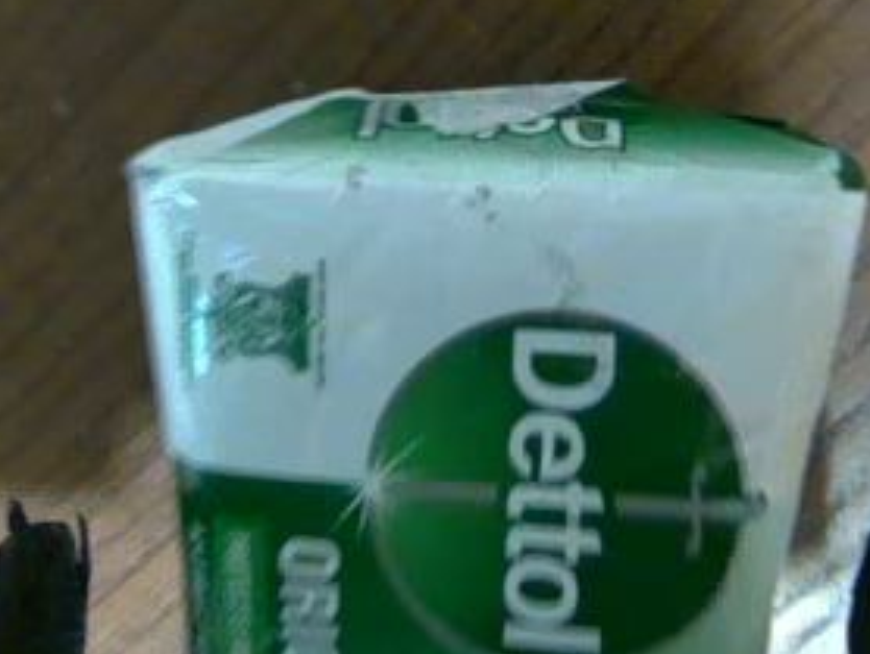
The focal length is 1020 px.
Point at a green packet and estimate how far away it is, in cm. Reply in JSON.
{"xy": [499, 286], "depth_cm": 7.2}
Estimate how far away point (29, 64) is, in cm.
10.3
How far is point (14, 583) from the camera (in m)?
0.082
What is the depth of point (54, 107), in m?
0.103
